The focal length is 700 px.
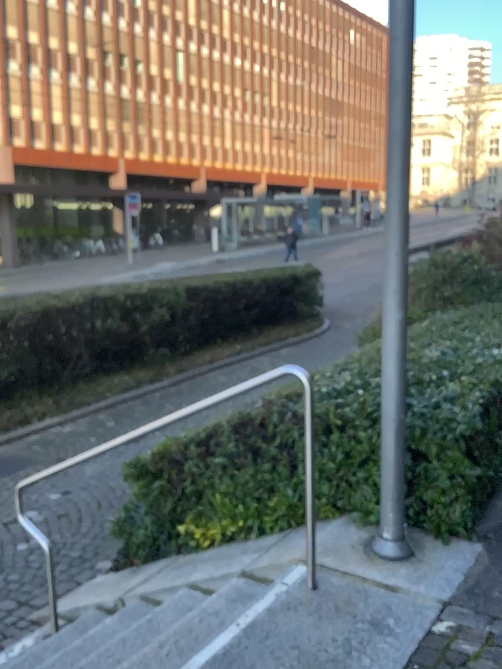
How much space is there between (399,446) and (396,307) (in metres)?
0.67

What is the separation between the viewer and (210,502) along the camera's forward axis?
14.3 ft

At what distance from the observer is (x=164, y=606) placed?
11.6ft

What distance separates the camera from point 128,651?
10.00 feet

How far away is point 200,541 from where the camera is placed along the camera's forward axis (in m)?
4.39

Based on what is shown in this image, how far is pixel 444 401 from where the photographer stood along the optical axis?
399 centimetres

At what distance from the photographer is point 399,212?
318 centimetres

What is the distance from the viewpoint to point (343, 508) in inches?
150

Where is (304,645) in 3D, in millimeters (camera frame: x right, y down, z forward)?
(203, 1171, 2683)

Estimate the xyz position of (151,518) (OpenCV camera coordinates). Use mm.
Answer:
(-659, 1223, 4720)

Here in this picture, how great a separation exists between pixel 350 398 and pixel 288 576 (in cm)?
117

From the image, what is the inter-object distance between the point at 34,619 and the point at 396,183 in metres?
3.55

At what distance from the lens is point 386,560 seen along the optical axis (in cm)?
333

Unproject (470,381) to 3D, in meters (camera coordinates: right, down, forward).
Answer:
(1.32, 0.28, 4.19)

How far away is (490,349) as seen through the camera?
4.81 metres
